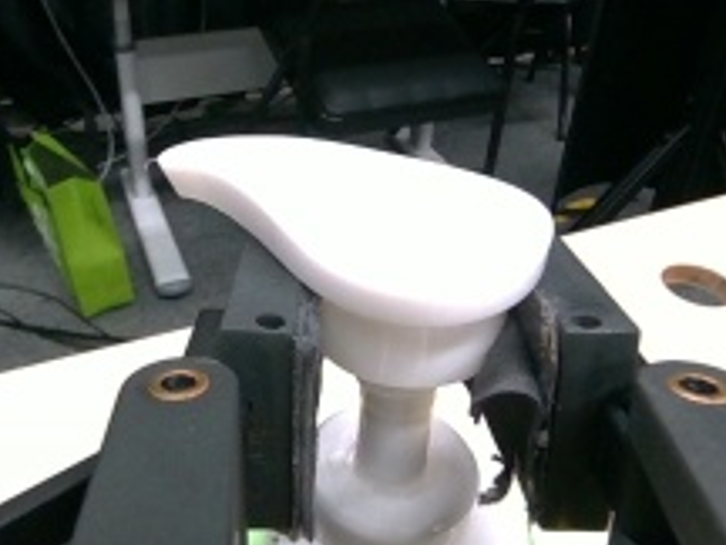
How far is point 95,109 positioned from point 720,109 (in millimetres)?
1537

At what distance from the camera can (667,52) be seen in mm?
1399

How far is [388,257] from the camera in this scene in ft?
0.279

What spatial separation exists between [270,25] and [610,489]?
145.2cm

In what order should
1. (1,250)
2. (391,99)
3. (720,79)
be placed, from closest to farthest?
1. (391,99)
2. (720,79)
3. (1,250)

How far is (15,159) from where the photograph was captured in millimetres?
1392

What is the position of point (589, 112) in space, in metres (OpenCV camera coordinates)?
(0.427, -0.303, 1.384)

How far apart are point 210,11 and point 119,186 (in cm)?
52.9

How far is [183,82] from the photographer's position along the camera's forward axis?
1.653 metres

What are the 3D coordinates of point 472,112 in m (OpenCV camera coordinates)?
(0.208, -0.308, 1.397)

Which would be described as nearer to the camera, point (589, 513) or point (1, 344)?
point (589, 513)

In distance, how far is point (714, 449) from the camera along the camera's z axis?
0.065 metres

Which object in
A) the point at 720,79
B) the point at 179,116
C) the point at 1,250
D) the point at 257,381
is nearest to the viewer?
the point at 257,381

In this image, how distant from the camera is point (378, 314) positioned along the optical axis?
8.5 centimetres

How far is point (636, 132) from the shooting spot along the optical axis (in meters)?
1.490

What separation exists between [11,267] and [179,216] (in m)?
0.396

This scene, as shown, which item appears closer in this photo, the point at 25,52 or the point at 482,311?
the point at 482,311

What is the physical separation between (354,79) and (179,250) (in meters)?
0.592

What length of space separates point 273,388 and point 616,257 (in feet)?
1.647

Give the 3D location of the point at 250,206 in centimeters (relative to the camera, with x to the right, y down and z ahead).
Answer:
(-1.5, -0.9, 9.7)

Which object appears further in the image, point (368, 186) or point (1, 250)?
point (1, 250)

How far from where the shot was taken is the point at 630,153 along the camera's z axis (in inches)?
59.63

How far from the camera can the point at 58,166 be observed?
1.312 m
